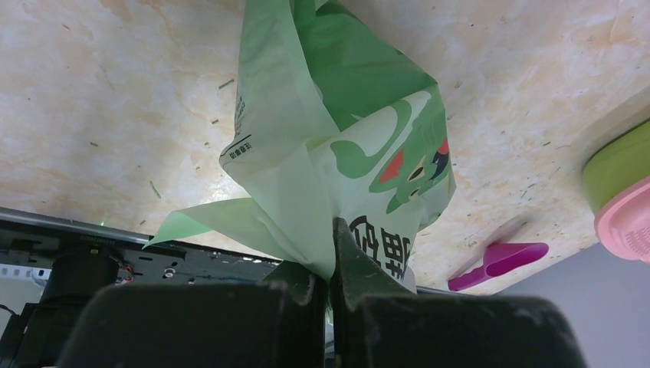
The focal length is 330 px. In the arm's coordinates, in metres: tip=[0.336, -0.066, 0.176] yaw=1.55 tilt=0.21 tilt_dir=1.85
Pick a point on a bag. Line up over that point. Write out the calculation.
Bag: at (337, 152)
Where the gripper would land: (288, 62)
Gap right in the image ≈ 0.005 m
Gap up in the image ≈ 0.031 m (measured parallel to the ground, though from here the point appears below the landing spot)
Image right, in the arm's axes = (cos(yaw), sin(yaw)) = (cos(1.55), sin(1.55)) = (0.021, 1.000)
Image up, in the arm's axes = (-sin(yaw), cos(yaw)) = (-1.000, 0.021)
Move = gap right × image right + gap up × image up = 0.005 × (0.021, 1.000) + 0.031 × (-1.000, 0.021) = (-0.031, 0.006) m
Goal = tip + move = (0.336, -0.066) + (-0.031, 0.006) = (0.305, -0.060) m
Distance to move = √((-0.031)² + 0.006²) = 0.032 m
Lined up to begin with (within 0.02 m)? 0.032 ≥ 0.02, so no
